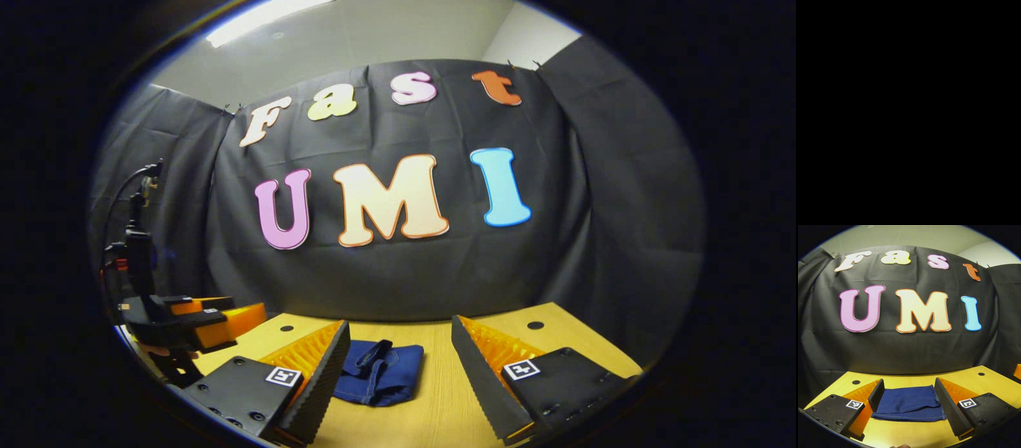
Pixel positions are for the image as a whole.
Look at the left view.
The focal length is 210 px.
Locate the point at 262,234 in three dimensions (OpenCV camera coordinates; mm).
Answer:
(-540, 41, 695)

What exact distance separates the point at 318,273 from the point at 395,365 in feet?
1.446

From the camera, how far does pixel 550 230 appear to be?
57.0 centimetres

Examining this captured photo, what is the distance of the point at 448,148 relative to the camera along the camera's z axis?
0.664 meters

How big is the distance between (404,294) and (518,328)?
1.240 ft

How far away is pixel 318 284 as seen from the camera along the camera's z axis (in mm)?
669

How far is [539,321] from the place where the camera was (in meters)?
0.444

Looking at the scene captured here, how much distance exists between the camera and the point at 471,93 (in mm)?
675

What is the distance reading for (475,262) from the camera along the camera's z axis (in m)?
0.594

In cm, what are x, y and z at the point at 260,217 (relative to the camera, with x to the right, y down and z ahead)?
(-55.5, -3.5, 69.7)

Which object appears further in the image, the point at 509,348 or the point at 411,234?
the point at 411,234

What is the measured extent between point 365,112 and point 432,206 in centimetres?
51.0

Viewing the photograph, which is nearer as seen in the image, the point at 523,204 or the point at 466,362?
the point at 466,362

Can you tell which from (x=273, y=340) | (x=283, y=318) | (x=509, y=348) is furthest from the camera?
(x=283, y=318)

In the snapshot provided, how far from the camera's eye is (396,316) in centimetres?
64.2

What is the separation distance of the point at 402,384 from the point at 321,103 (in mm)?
1113

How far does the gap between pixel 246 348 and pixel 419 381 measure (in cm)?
54.2

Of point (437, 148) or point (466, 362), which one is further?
point (437, 148)

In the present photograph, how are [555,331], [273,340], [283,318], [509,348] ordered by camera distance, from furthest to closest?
[283,318], [273,340], [555,331], [509,348]

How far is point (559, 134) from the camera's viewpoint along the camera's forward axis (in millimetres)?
599

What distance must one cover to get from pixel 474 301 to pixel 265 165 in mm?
989

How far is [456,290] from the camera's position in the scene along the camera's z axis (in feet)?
1.970

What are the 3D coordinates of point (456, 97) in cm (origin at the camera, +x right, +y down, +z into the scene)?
(23.9, -59.9, 68.2)
